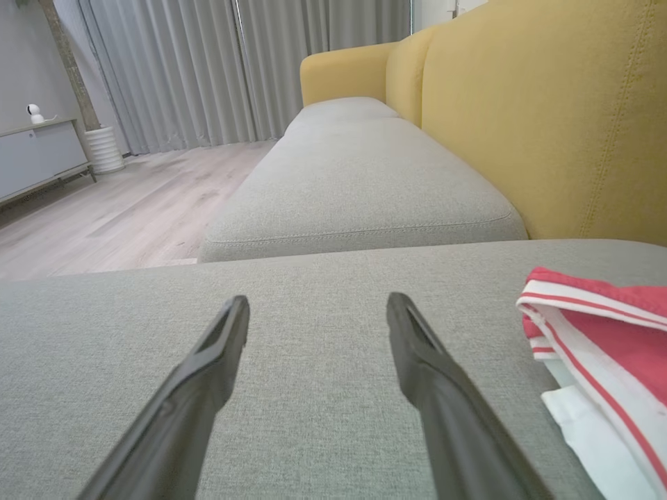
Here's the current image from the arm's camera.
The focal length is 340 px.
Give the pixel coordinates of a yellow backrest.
x=598, y=125
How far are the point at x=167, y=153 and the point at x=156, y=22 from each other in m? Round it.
1.2 m
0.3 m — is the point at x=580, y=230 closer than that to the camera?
no
